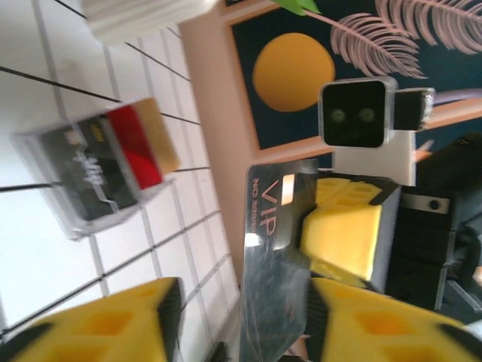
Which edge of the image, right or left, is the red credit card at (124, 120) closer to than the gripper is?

Left.

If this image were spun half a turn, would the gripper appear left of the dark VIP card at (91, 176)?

Yes.

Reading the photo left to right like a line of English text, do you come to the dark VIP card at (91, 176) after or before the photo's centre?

Before.

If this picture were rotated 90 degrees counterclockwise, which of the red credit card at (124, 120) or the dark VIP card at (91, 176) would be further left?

The red credit card.

